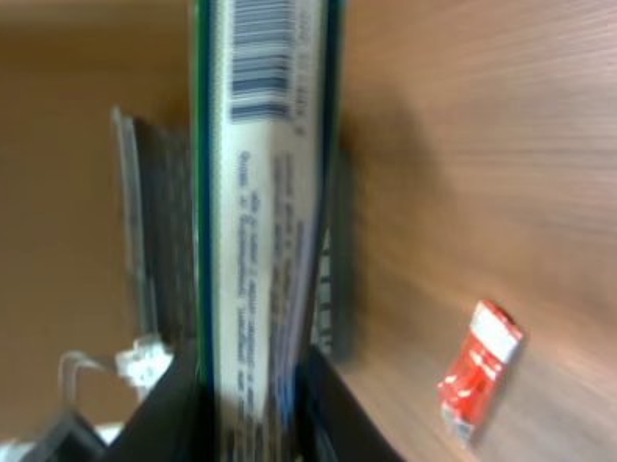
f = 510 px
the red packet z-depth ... 0.442 m
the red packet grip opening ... 0.039 m
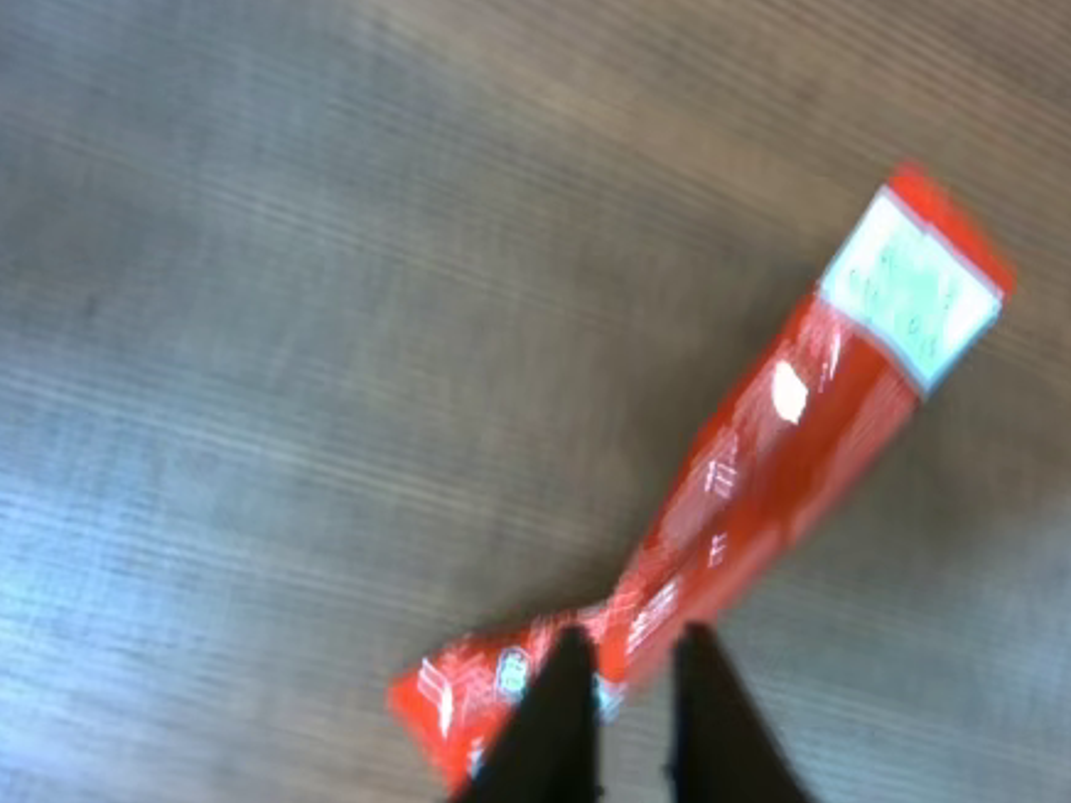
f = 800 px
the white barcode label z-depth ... 0.156 m
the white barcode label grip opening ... 0.032 m
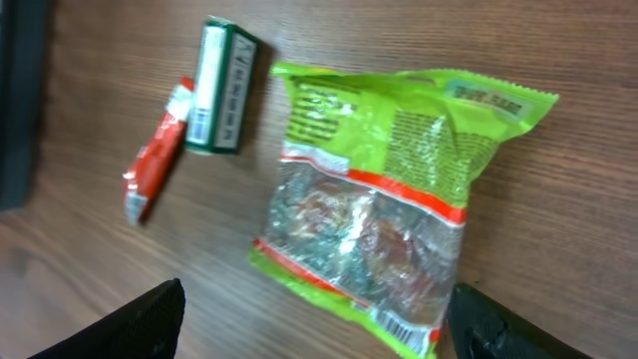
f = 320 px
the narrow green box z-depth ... 0.227 m
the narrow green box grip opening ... 0.039 m
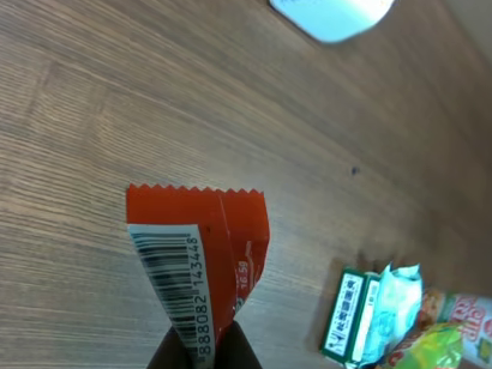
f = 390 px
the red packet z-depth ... 0.089 m
